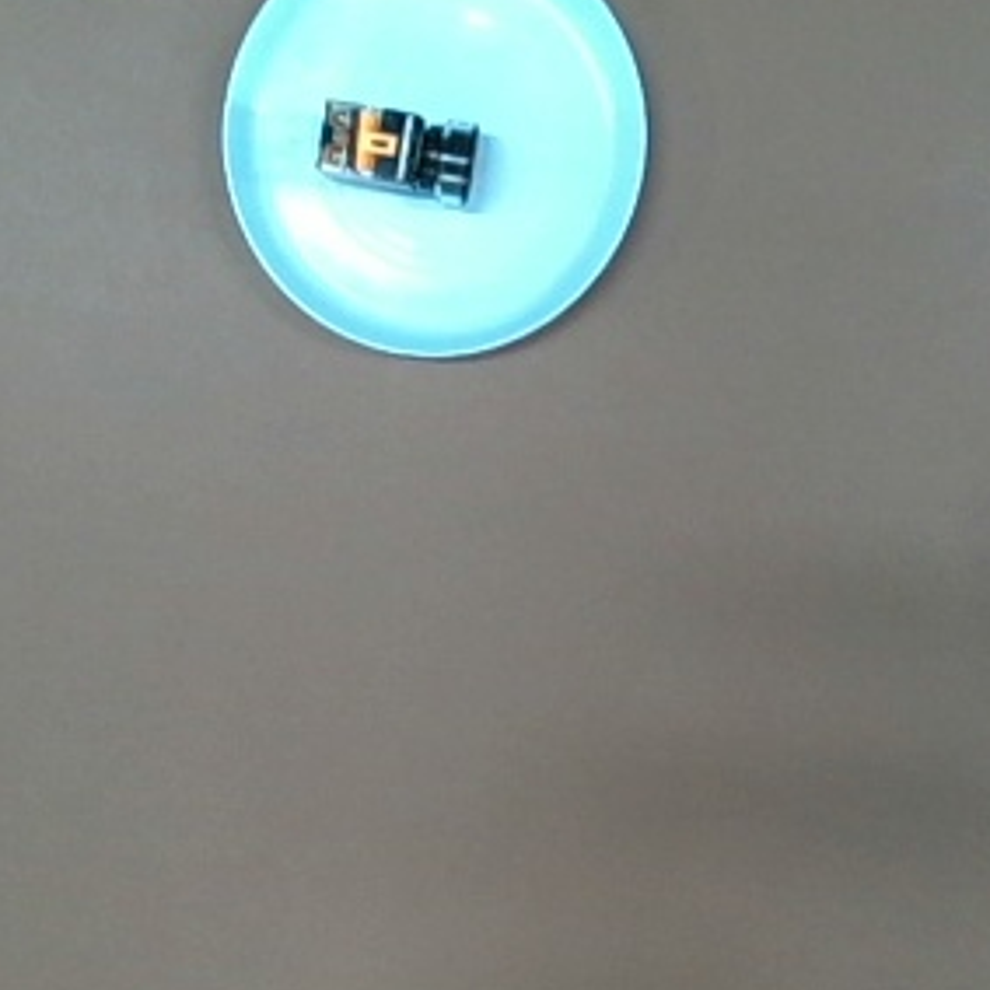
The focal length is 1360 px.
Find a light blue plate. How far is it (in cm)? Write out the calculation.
Pixel: (442, 15)
Endpoints: (225, 136), (645, 136)
Apparent size = 645 - 225 = 420 px
Actual size: about 18.4 cm
Depth = focal length * actual size / apparent size = 1360 * 18.4 / 420 = 59.6 cm
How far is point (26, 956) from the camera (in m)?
0.687
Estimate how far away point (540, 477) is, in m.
0.633
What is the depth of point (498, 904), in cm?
67.3
